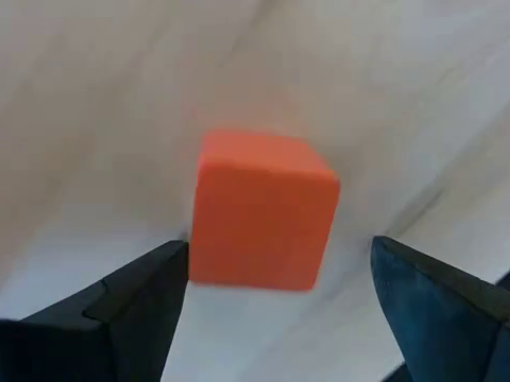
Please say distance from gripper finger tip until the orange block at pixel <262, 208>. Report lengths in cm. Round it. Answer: 4
